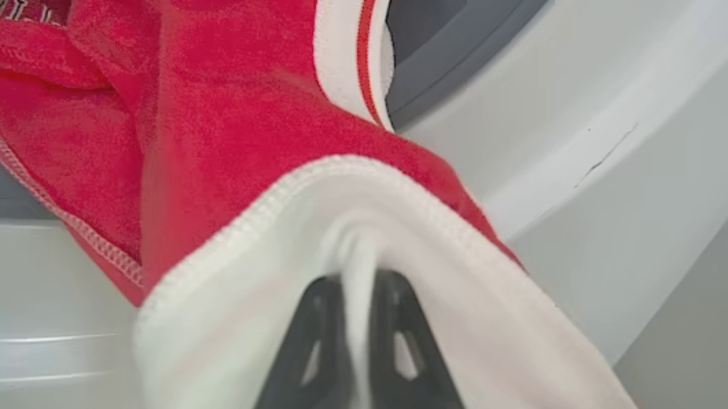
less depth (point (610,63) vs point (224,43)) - point (224,43)
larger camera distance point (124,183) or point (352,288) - point (124,183)
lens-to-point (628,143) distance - 28.4 centimeters
